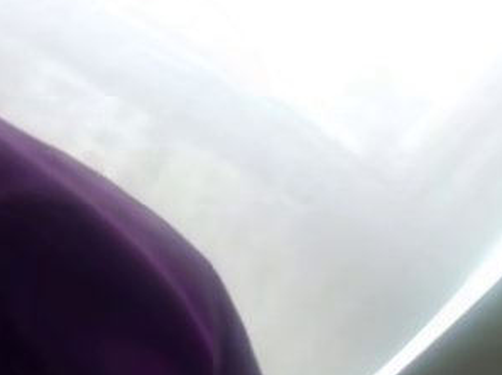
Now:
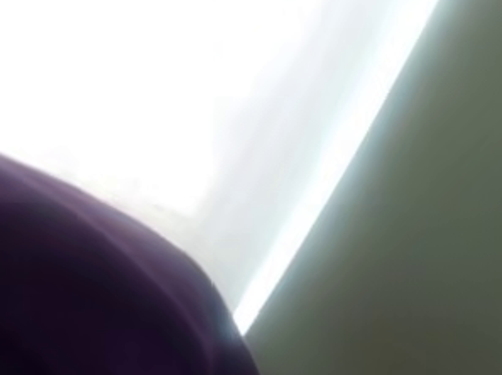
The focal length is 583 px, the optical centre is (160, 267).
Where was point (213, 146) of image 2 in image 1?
out of view
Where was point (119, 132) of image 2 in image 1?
[419, 35]
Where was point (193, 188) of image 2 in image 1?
[476, 123]
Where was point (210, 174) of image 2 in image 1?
[496, 113]
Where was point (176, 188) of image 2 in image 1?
[460, 118]
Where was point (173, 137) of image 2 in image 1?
[471, 59]
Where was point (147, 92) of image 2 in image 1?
out of view
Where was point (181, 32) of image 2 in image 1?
out of view
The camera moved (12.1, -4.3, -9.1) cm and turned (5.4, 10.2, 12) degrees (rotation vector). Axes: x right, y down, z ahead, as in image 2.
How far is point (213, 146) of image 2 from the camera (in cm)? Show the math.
In image 1: out of view, so can't triangulate
Depth ~ 53.0 cm
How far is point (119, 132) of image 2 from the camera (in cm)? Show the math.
In image 1: (419, 35)
Lens distortion: too large to triangulate
Depth ~ 50.3 cm
